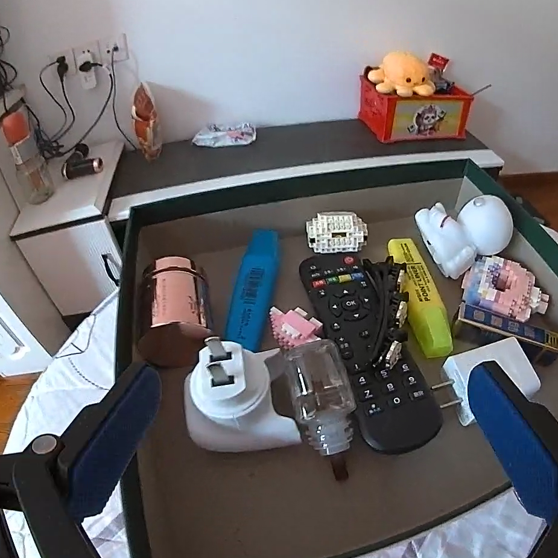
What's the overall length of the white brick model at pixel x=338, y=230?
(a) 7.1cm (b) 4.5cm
(b)
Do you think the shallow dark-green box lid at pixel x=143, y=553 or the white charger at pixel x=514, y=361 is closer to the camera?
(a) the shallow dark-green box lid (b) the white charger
(a)
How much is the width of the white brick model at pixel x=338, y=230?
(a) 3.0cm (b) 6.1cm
(a)
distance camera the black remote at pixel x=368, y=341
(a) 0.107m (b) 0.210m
(b)
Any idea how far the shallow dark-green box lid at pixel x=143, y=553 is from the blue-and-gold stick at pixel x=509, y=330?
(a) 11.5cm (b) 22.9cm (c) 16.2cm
(b)
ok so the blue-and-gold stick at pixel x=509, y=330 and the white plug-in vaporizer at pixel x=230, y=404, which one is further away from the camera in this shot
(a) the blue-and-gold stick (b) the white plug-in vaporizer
(a)
